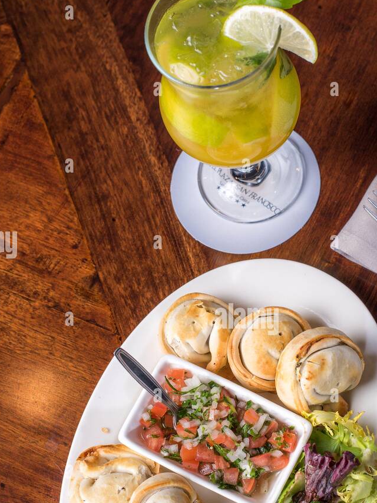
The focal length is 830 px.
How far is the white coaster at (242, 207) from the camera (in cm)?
63.3
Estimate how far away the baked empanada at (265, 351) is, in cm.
58.1
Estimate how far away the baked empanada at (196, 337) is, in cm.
59.0
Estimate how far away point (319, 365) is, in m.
0.560
